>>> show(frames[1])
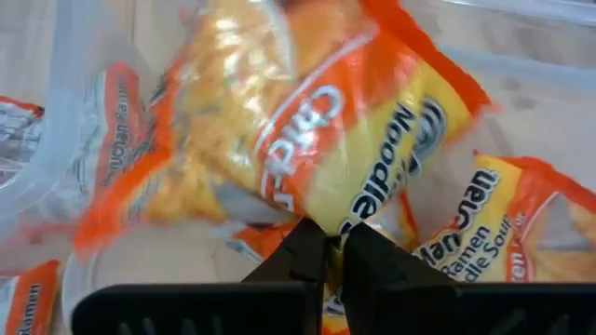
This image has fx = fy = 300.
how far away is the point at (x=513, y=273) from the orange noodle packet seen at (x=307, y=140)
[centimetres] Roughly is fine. about 16 cm
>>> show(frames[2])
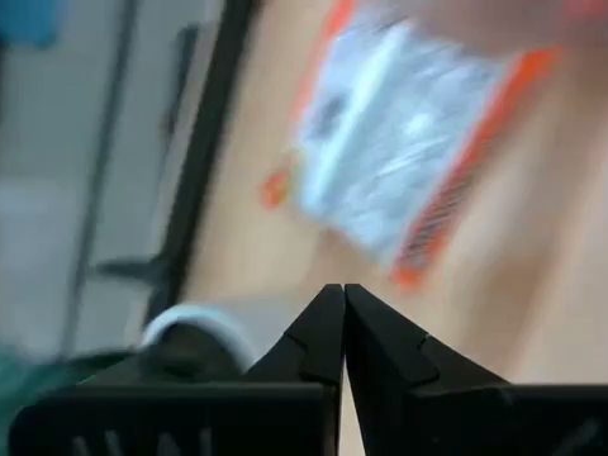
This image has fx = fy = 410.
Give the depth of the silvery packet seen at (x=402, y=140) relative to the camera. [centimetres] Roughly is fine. about 21 cm
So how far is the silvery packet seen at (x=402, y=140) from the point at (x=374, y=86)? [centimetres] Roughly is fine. about 3 cm
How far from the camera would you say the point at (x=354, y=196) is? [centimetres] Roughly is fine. about 22 cm
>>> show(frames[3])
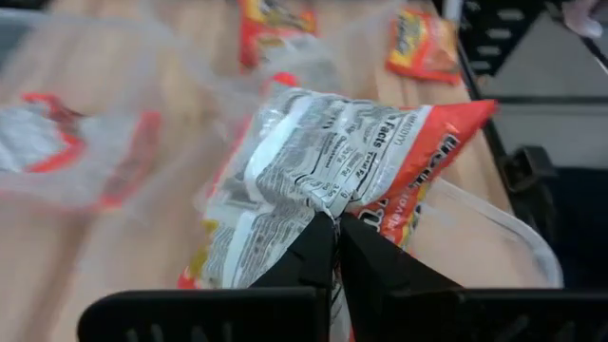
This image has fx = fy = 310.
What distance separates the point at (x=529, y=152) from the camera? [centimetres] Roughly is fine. about 37 cm
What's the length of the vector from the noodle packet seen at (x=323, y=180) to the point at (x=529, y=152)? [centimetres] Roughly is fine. about 37 cm
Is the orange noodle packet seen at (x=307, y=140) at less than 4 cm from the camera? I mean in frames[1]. no
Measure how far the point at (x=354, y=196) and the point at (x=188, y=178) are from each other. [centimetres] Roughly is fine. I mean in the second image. about 16 cm
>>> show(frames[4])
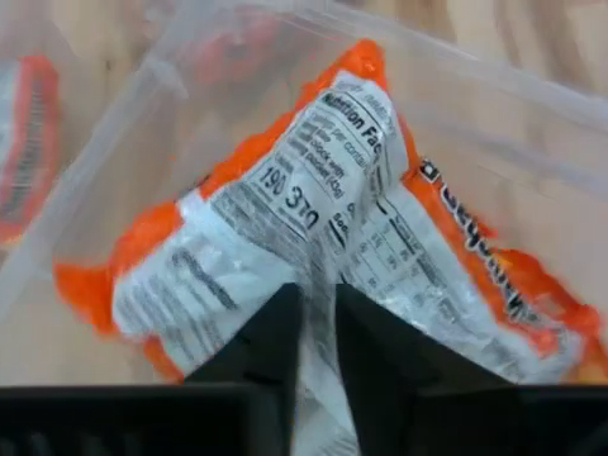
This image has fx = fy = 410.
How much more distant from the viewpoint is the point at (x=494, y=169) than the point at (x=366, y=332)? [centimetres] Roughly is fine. about 24 cm
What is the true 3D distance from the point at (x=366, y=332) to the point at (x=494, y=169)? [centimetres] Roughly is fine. about 28 cm
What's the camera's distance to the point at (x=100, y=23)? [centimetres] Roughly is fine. about 34 cm
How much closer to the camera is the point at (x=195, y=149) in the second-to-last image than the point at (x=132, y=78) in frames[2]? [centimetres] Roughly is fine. 139 cm
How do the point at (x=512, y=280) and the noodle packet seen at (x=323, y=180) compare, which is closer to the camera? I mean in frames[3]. the noodle packet seen at (x=323, y=180)
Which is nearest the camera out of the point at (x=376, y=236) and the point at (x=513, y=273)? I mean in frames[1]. the point at (x=376, y=236)
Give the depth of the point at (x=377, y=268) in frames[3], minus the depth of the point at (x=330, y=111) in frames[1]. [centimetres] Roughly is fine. -2 cm
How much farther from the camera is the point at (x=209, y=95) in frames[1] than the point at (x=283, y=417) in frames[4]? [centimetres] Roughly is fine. 4 cm
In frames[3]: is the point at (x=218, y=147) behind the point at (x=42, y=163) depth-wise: yes
